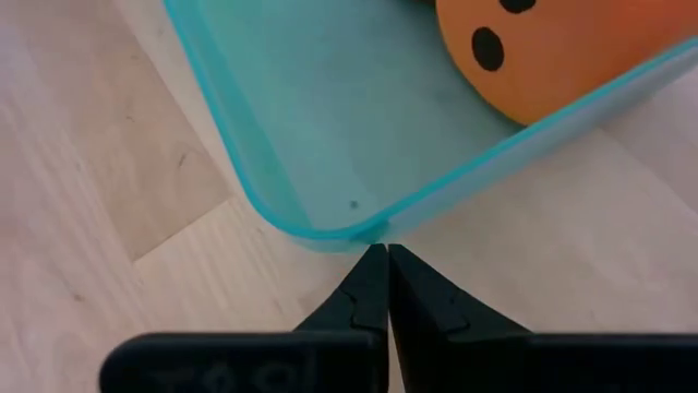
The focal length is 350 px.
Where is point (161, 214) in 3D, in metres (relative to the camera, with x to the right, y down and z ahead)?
(-0.078, 0.007, 0.144)

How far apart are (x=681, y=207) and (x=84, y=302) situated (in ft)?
0.735

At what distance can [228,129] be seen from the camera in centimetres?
15.2

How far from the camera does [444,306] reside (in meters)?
0.066

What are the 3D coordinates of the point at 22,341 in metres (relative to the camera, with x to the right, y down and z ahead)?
(-0.125, 0.055, 0.132)

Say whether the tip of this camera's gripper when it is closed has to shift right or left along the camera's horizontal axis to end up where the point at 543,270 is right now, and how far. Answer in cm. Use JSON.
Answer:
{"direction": "right", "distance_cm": 5.7}

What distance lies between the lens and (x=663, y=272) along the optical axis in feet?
0.384

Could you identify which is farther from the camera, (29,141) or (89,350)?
(29,141)

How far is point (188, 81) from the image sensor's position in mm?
167

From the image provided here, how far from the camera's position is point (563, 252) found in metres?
0.123

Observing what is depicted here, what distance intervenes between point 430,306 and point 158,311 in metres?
0.111

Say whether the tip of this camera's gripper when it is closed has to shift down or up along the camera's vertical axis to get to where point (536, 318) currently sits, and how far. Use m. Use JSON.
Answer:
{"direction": "down", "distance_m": 0.022}

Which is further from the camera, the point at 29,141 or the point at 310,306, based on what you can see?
the point at 29,141

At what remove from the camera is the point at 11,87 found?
0.177 metres

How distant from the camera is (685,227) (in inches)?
4.76

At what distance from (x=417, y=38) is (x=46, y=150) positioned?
17.9 centimetres

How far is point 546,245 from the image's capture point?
0.124 metres

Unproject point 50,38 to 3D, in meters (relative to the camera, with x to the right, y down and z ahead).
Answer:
(-0.160, -0.085, 0.186)

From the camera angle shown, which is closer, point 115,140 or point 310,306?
point 310,306

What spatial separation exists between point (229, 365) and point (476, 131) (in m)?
0.130

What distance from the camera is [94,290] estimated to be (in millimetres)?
136

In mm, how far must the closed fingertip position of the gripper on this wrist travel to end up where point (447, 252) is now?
30

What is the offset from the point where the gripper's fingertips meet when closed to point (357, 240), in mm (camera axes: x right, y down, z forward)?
(-8, -3, 17)

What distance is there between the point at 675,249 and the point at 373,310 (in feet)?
0.395

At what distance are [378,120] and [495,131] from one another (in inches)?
1.85
